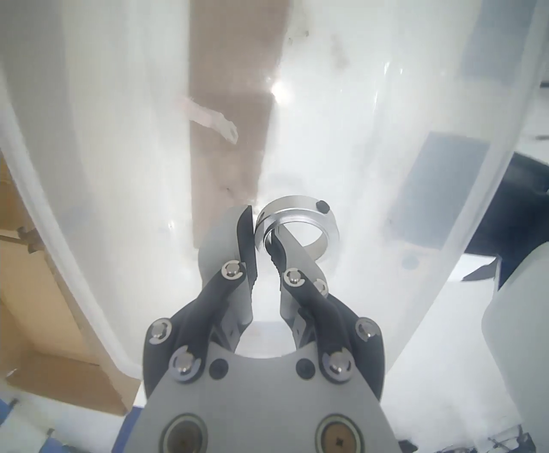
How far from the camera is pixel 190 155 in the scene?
0.575ft

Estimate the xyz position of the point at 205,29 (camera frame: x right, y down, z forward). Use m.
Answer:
(-0.040, -0.134, 0.132)

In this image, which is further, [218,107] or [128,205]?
[128,205]

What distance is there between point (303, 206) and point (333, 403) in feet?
0.301

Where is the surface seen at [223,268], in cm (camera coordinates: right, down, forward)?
(-1.9, 2.1, 9.1)

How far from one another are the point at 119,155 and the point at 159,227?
7.9 cm

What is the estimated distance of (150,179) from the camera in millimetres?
189

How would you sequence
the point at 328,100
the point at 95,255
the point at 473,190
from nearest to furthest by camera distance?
the point at 328,100
the point at 473,190
the point at 95,255

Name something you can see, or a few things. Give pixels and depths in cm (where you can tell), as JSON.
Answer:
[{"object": "brown card strip", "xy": [232, 85], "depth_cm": 14.7}, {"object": "silver metal ring", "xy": [315, 216]}, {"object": "pale translucent clip", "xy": [210, 121], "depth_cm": 16.0}, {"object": "clear plastic tray", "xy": [64, 240]}]

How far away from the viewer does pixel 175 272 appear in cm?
24.0

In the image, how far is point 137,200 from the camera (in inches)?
7.84

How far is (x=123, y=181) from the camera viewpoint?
19.0 centimetres

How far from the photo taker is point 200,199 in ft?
0.639

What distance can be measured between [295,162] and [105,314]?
31.8 centimetres

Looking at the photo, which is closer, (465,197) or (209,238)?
(209,238)

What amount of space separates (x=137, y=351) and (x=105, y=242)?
0.195 metres

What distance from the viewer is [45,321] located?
0.290m

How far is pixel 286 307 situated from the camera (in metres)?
0.089
